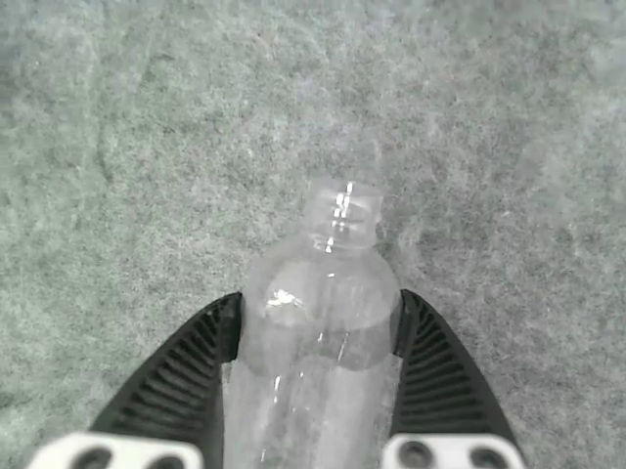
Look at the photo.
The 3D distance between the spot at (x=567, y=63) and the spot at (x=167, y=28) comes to 5.6 inches.
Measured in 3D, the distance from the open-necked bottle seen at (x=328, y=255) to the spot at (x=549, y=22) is 4.5 inches.
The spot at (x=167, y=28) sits 6.1 inches from the camera.
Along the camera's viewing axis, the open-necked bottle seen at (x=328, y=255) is 5.7 inches out.
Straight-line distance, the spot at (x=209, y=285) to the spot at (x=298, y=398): 1.9 inches.
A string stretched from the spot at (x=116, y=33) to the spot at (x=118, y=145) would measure 1.5 inches.
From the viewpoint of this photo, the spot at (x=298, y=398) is 5.5 inches away.
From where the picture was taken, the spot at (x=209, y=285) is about 6.2 inches away.
